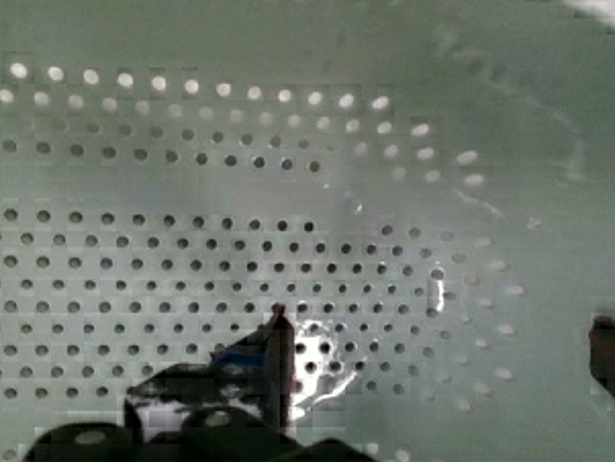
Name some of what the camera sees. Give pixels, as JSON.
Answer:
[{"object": "strainer", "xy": [178, 191]}]

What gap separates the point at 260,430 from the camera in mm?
100

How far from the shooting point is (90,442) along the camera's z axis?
0.096 meters

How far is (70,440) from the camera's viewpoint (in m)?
0.098

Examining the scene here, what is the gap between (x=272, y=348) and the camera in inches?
5.36

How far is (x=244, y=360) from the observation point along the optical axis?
12.8 cm
